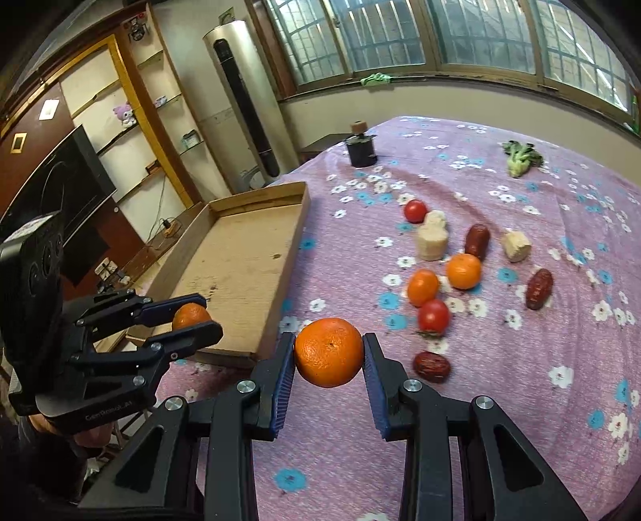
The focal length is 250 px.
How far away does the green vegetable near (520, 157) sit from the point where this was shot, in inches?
12.3 inches

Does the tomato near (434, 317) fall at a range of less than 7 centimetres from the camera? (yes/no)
no

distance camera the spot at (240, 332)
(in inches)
9.8 inches

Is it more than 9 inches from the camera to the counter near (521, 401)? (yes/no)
no

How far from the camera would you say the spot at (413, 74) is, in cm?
101.2 centimetres

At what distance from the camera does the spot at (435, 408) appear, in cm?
6.6 centimetres

